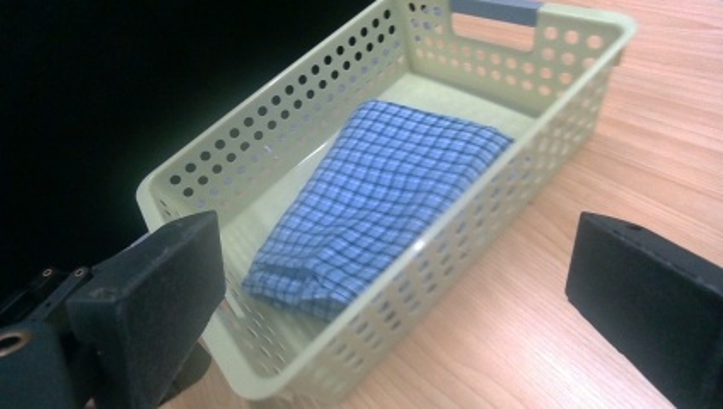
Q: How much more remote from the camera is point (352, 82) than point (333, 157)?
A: 7 centimeters
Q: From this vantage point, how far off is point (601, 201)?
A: 24 centimeters
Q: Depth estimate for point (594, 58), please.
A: 24 centimeters
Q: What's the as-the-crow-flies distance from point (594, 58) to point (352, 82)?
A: 20 centimeters
